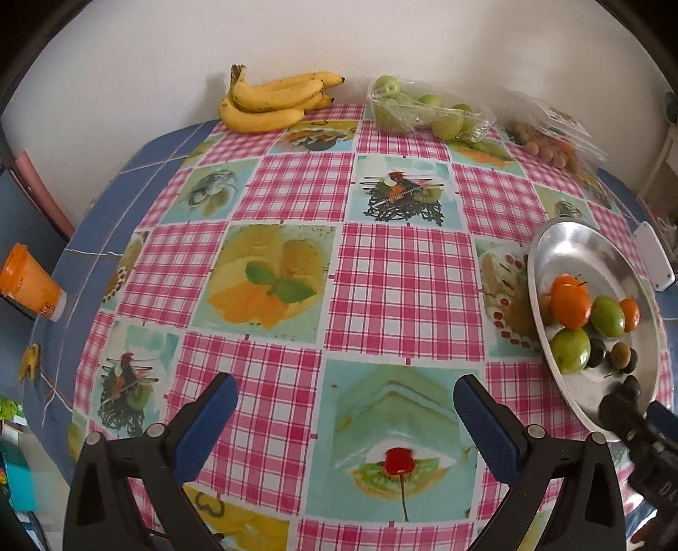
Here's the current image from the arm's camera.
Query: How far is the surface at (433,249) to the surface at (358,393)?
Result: 14.0 cm
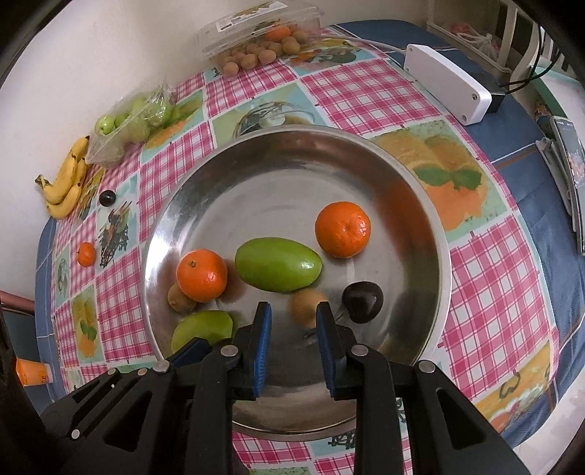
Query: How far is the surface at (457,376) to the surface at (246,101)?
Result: 35.4 cm
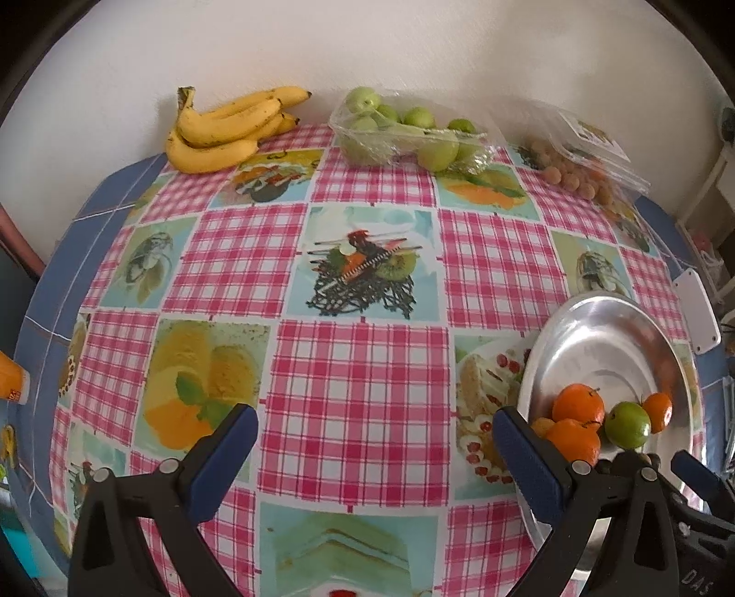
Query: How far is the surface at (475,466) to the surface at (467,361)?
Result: 7.4 cm
